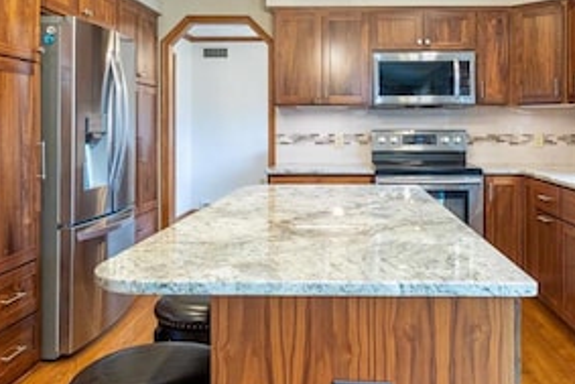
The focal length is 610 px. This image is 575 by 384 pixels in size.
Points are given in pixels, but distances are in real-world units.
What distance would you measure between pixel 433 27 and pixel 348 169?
1275 mm

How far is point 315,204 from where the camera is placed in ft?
7.58

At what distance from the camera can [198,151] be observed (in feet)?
23.6

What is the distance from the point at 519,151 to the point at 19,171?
3634 mm

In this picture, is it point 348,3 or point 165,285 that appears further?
point 348,3

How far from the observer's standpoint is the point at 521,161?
4.81 metres

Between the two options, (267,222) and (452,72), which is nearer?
(267,222)

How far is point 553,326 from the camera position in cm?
365

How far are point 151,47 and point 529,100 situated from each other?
2.94 m

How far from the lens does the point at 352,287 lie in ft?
3.77

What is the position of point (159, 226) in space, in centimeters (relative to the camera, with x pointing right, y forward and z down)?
(-100, 498, 26)

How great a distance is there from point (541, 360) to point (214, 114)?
4.93 m

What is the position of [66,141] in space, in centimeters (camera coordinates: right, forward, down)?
(-110, 314, -26)

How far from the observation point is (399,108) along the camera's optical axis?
486cm

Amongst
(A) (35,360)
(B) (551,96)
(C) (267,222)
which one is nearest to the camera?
(C) (267,222)

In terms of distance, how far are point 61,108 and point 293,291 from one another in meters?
2.33

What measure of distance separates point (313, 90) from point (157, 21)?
1422 millimetres

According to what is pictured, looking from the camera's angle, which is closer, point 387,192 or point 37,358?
point 387,192

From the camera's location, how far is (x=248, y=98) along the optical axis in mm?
7082

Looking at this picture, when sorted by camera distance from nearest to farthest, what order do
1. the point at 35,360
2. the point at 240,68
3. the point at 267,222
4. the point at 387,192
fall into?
the point at 267,222 → the point at 387,192 → the point at 35,360 → the point at 240,68

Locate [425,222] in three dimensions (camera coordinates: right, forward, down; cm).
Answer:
(43, 187, 9)

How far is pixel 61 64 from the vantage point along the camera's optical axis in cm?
310

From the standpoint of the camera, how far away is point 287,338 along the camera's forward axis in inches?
49.6
